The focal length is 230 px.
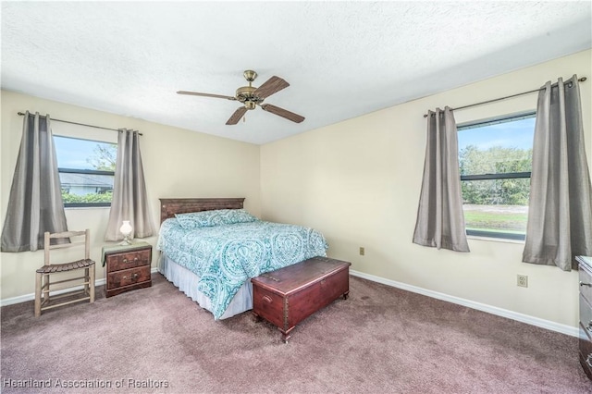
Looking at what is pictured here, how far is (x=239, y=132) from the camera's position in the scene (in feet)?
14.3

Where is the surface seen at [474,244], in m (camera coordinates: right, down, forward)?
(2.02, 0.54, 2.55)

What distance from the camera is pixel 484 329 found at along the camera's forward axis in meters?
2.16

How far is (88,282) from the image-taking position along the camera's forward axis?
280 cm

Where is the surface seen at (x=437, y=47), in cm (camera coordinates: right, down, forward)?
(121, -128, 194)

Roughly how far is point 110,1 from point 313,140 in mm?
3201

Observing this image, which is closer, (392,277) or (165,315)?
(165,315)

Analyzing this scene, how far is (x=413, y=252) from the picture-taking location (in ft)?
9.86

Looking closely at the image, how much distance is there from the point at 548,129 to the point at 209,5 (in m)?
3.01

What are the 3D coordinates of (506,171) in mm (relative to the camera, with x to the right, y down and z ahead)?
(2305, -279, 2469)

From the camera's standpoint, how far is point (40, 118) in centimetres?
280

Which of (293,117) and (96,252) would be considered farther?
(96,252)

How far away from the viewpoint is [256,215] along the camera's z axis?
17.5 feet

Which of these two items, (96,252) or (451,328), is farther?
(96,252)

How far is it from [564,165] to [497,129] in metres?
0.73

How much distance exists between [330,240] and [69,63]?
388 centimetres

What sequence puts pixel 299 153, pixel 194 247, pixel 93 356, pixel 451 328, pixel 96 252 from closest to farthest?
1. pixel 93 356
2. pixel 451 328
3. pixel 194 247
4. pixel 96 252
5. pixel 299 153

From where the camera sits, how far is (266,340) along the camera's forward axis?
6.56 ft

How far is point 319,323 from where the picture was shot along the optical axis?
2262 millimetres

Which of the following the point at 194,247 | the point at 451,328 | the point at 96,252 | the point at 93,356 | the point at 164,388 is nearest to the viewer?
the point at 164,388

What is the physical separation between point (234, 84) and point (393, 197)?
2.52 metres

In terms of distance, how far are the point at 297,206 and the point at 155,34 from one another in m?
3.35

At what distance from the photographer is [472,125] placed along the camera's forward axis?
2.64 metres
